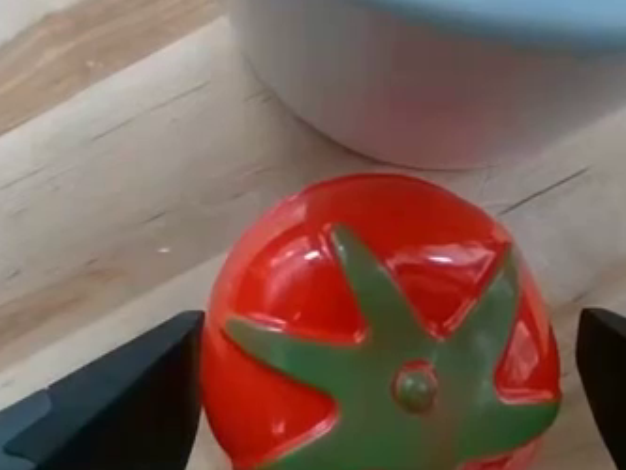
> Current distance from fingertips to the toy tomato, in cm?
3
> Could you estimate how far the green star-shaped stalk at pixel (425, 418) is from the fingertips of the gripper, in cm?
3
